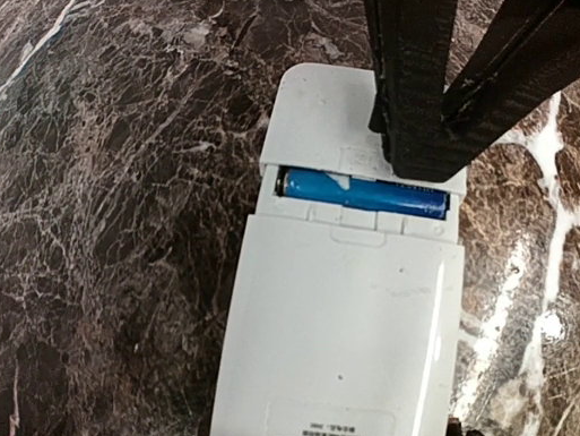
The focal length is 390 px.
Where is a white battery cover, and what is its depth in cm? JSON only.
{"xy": [321, 114], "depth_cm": 9.9}
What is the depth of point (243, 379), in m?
0.084
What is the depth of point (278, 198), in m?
0.095
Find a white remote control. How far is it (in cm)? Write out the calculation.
Location: (343, 331)
Endpoints: (233, 288), (458, 321)
Size in pixels = √((458 − 233)² + (321 − 288)²) = 227 px
Actual size ≈ 5.3 cm
Distance = focal length × actual size ÷ size in pixels = 390 × 5.3 ÷ 227 = 9.1 cm
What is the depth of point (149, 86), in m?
0.122
